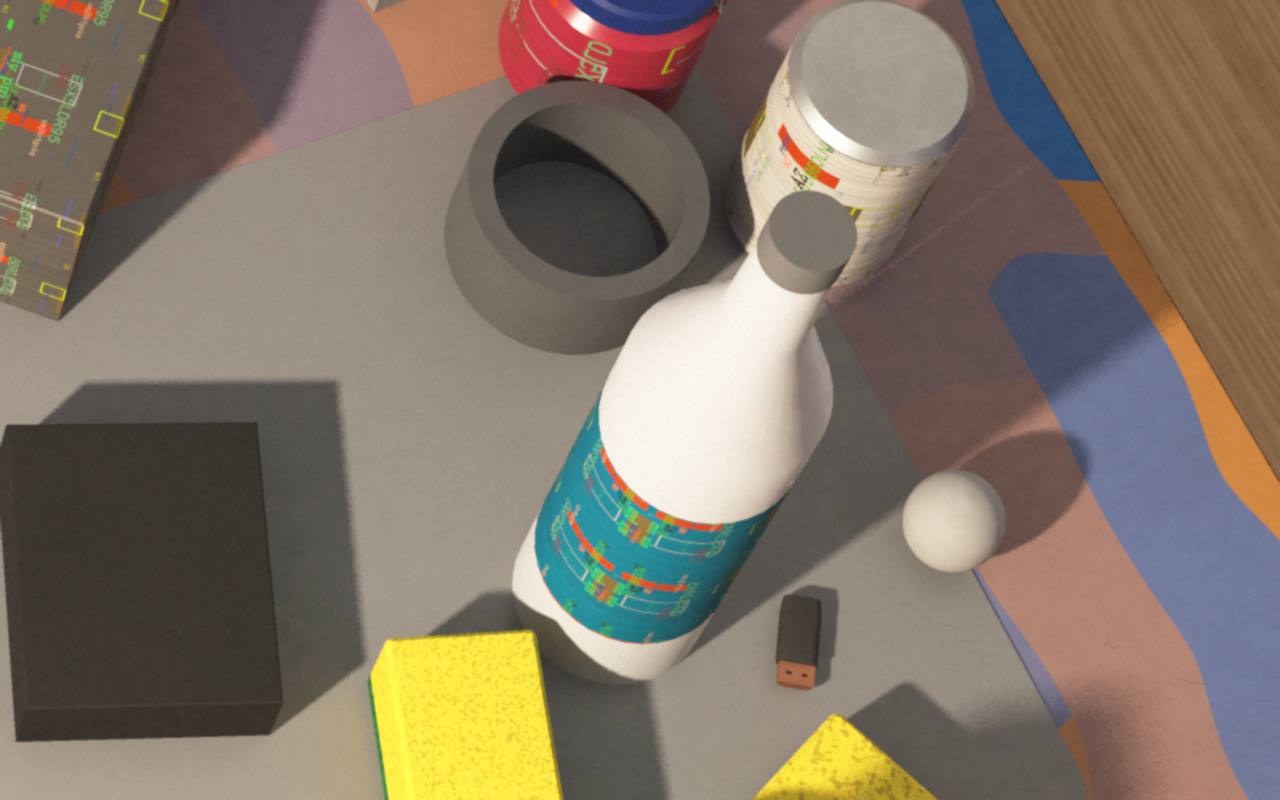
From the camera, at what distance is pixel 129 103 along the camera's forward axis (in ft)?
5.92

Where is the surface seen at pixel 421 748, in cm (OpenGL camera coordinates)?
(-7.9, -12.7, -176.2)

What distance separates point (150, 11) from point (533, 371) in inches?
8.12

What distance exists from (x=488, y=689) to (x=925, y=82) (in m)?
0.29

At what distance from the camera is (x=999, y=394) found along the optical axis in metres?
1.93

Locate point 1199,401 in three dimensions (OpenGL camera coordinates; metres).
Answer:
(0.225, -0.001, -1.949)

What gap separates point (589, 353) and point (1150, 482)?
0.759 feet

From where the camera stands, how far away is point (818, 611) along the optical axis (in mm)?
1859

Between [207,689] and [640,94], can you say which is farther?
[640,94]

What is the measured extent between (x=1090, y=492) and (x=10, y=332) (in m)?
0.43

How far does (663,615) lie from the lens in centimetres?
177.6

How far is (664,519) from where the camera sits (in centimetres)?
170.6

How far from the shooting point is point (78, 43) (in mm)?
1809

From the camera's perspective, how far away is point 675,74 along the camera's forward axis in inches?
74.85

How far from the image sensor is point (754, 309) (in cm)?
161.4

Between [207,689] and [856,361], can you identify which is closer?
[207,689]

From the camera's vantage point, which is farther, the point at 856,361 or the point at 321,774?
the point at 856,361
